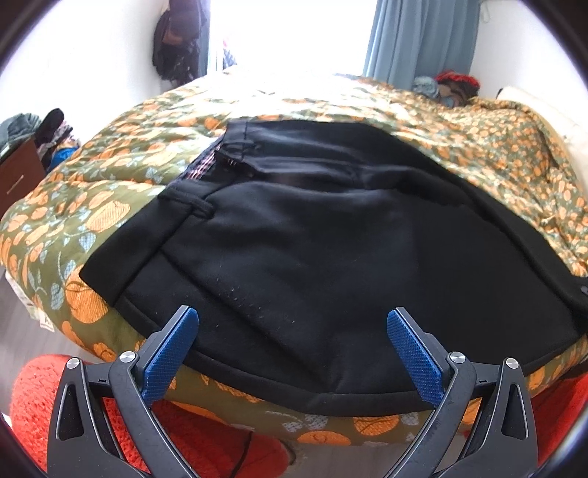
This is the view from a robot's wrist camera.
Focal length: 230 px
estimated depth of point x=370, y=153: 0.303 meters
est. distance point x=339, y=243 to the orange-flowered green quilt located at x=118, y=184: 0.278 meters
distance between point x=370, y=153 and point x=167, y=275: 0.304 meters
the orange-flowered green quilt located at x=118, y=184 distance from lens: 0.225 meters
